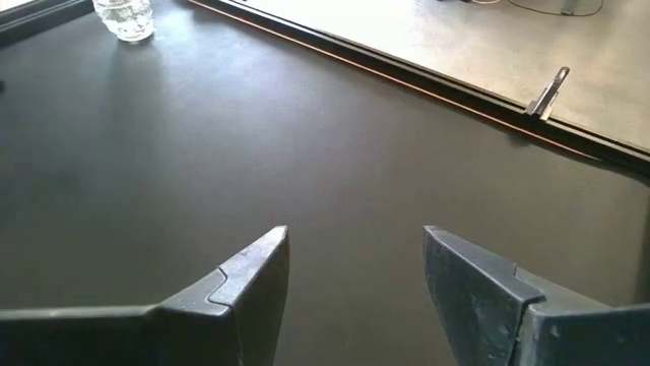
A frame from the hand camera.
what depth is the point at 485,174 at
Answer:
around 34.7 cm
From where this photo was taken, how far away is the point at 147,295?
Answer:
around 26.8 cm
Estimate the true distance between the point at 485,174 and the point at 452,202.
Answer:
around 5.7 cm
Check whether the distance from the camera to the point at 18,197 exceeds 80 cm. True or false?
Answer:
false
